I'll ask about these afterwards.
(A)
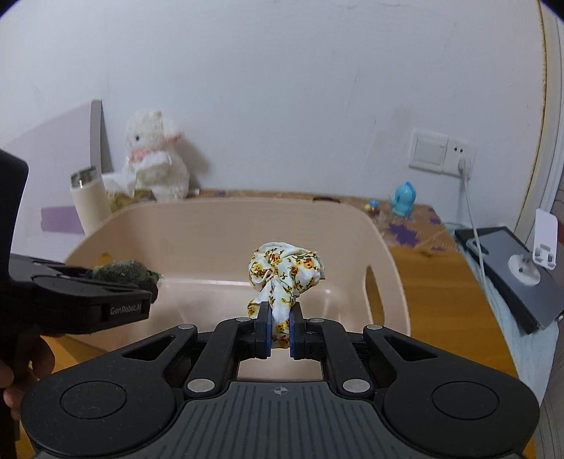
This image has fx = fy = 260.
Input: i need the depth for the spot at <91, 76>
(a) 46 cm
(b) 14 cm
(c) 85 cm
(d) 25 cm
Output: a
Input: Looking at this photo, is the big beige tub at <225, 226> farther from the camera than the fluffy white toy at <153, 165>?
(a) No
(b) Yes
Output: a
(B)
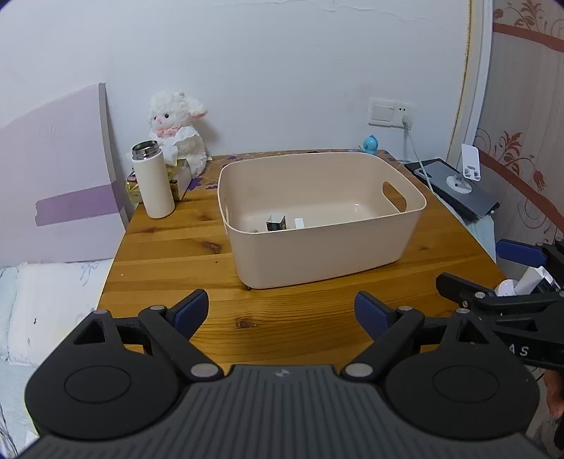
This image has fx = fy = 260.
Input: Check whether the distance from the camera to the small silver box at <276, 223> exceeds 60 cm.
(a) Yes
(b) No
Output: b
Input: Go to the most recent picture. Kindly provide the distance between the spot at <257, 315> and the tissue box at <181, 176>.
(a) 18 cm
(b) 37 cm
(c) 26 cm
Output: b
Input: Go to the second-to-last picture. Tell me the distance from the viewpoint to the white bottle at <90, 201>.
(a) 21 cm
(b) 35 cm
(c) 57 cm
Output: b
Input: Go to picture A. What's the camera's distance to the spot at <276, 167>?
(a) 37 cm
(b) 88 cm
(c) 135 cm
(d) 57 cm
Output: d
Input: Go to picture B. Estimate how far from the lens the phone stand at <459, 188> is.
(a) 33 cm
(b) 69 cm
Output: b
